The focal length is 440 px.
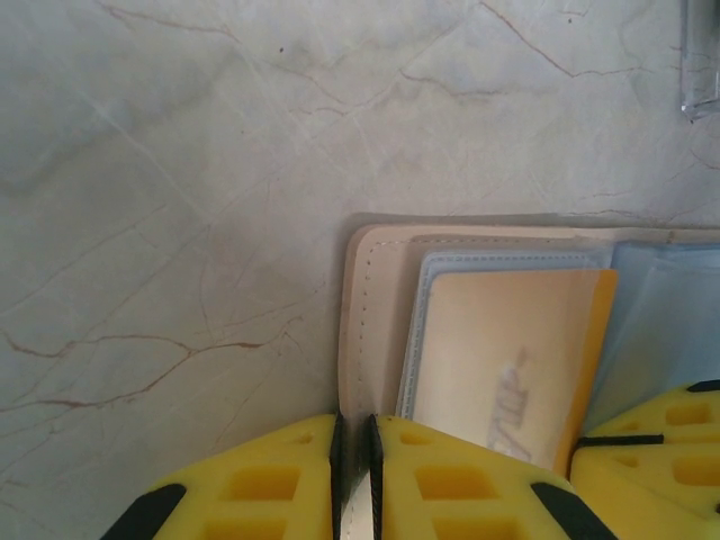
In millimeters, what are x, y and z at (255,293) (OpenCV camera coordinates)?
(-17, 4, 77)

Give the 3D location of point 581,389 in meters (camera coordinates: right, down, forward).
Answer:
(0.062, 0.032, 0.119)

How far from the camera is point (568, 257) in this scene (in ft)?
0.358

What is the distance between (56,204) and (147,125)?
0.054 feet

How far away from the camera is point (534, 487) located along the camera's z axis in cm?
6.1

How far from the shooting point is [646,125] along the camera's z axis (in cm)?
11.3

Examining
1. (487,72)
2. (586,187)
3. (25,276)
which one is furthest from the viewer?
(586,187)

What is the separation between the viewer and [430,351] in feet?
0.314

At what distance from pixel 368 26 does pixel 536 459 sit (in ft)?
0.367

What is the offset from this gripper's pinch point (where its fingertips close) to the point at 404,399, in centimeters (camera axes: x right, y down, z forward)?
(1.0, -0.7, 0.4)

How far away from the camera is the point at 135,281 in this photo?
0.220ft

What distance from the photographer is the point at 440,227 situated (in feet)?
0.298

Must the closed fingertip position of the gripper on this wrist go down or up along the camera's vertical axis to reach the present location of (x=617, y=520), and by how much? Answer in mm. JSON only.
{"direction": "down", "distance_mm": 24}

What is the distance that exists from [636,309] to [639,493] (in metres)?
0.051

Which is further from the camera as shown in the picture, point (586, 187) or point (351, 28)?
point (586, 187)

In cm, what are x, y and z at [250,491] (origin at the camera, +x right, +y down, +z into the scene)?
(-1.6, 3.5, 7.0)

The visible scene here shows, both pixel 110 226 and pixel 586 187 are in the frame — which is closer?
pixel 110 226

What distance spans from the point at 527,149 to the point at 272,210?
59 mm

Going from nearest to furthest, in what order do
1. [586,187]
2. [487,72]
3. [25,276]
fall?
[25,276] < [487,72] < [586,187]

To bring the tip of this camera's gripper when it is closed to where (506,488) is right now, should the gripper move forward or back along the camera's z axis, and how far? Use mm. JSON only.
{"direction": "back", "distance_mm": 32}

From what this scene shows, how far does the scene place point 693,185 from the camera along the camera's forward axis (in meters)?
0.132

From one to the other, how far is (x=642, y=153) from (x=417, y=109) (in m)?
0.074

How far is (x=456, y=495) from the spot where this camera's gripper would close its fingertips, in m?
0.027

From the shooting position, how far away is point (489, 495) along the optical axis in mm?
62

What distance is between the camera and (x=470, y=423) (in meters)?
0.106

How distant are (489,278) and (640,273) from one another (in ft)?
0.184
